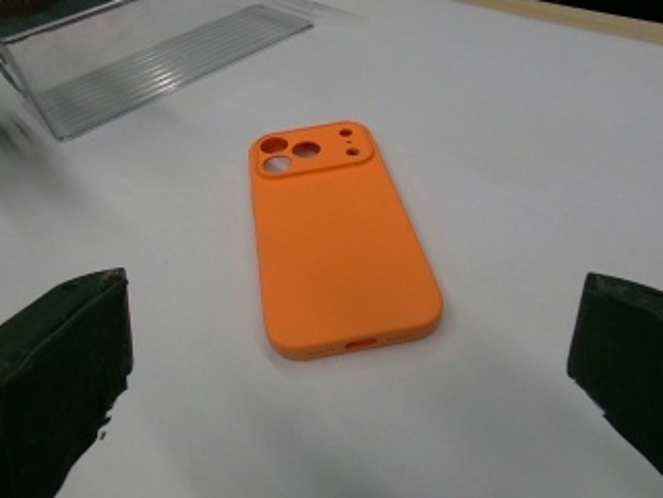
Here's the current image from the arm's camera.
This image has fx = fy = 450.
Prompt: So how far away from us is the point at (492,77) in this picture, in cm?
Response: 33.0

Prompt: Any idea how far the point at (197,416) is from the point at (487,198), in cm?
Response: 17.9

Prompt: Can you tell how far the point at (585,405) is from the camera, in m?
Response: 0.166

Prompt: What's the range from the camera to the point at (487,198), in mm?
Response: 244

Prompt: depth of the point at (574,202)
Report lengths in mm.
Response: 238

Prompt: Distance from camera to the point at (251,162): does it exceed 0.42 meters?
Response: No.

